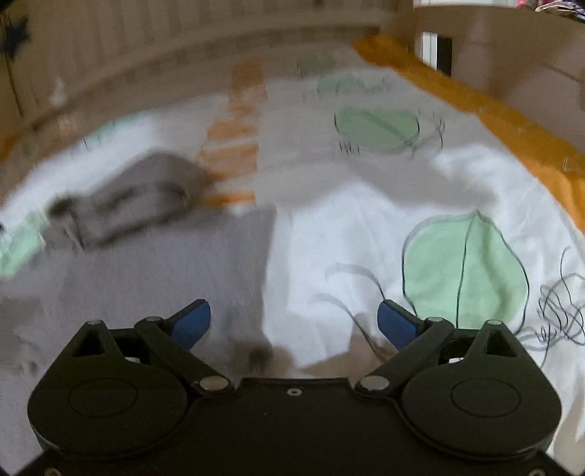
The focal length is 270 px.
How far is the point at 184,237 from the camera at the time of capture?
23.9cm

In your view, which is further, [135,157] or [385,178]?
[135,157]

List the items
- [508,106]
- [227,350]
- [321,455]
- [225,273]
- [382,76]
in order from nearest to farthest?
[321,455] < [227,350] < [225,273] < [508,106] < [382,76]

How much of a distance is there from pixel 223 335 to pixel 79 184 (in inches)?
20.85

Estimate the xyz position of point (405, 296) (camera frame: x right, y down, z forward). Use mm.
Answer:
(68, 35, 158)

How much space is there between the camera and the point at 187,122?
50.4 centimetres

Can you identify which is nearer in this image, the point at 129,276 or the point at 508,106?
the point at 129,276

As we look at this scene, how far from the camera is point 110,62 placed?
29.82 inches

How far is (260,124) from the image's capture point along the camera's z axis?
421 millimetres

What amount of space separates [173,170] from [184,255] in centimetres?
19.2

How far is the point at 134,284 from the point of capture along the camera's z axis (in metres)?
0.21

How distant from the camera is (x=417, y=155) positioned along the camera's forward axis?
0.30 meters

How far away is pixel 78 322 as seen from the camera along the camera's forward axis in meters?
0.18

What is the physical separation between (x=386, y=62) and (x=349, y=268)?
0.75 metres

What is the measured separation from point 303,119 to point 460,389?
0.43m

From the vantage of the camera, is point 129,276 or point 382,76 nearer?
point 129,276

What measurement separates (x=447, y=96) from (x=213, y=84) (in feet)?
2.21

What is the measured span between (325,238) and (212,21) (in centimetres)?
104.0

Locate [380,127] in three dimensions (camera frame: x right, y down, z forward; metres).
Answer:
(0.119, -0.158, 0.347)

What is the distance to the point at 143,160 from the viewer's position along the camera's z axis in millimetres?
398

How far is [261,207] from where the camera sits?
0.26 metres

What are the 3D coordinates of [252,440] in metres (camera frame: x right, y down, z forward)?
(-0.008, 0.037, 0.040)

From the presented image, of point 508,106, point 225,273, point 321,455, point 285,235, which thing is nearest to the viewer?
point 321,455
